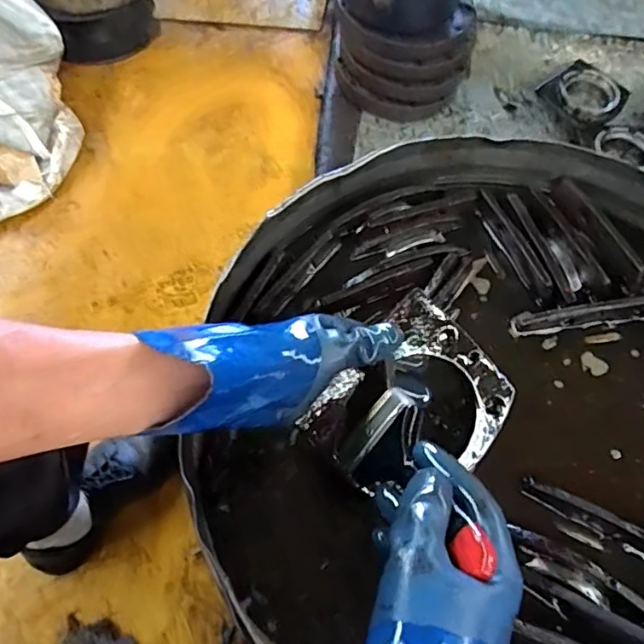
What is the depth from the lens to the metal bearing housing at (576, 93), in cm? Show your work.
Edge pixels: (556, 74), (613, 119)
Real size across the view ≈ 14.7 cm
Size in pixels = √((613 - 556)² + (119 - 74)²) = 73 px
Focal length ≈ 580 px
Depth = focal length · real size / size in pixels = 580 · 14.7 / 73 = 116.8 cm
